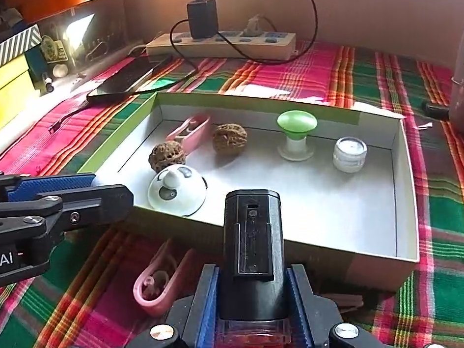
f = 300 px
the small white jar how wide 2.7 cm
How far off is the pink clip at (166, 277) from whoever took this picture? 17.3 cm
